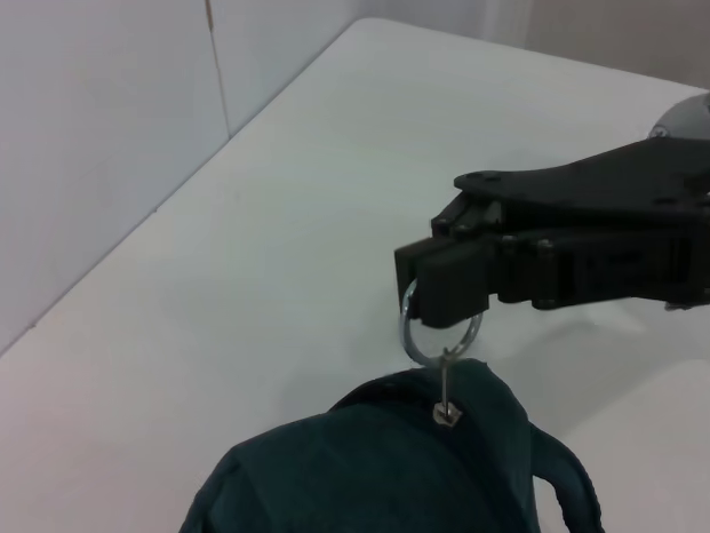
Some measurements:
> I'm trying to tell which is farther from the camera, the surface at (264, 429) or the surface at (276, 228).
surface at (276, 228)
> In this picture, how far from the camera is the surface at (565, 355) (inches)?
18
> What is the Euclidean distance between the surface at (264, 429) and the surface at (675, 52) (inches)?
36
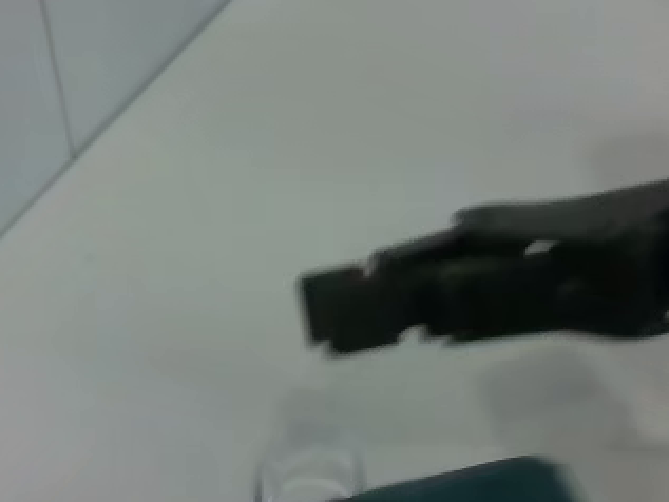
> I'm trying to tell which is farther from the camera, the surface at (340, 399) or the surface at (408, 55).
surface at (408, 55)
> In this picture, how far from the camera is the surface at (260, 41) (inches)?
29
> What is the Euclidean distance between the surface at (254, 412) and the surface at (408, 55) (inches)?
11
